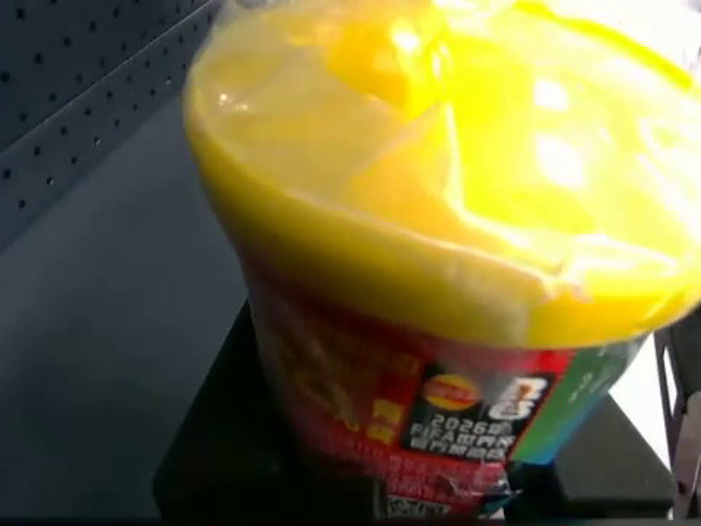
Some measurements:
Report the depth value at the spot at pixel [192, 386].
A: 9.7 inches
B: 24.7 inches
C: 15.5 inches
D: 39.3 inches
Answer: A
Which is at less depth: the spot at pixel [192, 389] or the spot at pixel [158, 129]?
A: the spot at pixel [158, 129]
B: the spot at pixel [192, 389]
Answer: B
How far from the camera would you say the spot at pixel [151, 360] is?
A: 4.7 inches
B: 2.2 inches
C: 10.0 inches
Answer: C
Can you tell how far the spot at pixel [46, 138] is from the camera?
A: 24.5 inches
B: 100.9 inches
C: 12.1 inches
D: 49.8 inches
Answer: C
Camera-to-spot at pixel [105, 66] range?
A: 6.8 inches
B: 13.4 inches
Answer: B
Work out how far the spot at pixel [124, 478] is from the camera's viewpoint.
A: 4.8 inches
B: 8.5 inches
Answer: B
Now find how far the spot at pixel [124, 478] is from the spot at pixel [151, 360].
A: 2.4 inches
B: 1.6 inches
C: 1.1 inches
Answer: A
